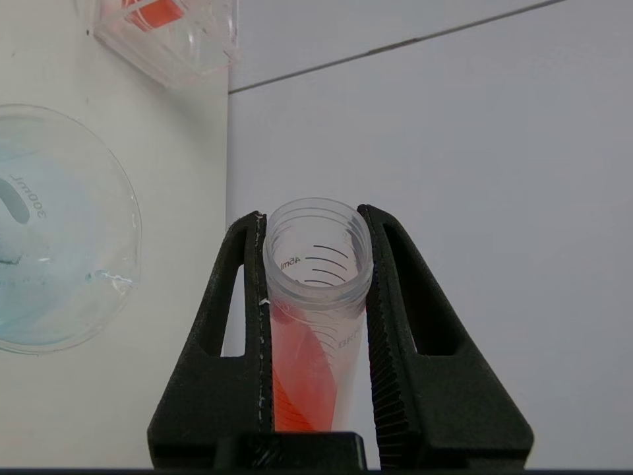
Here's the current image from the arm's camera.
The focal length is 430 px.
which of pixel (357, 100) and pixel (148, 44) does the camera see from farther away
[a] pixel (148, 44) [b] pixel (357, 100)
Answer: [b]
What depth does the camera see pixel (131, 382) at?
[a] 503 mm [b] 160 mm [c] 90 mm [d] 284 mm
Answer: [d]
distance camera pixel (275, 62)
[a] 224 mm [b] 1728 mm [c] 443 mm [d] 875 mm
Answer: [c]
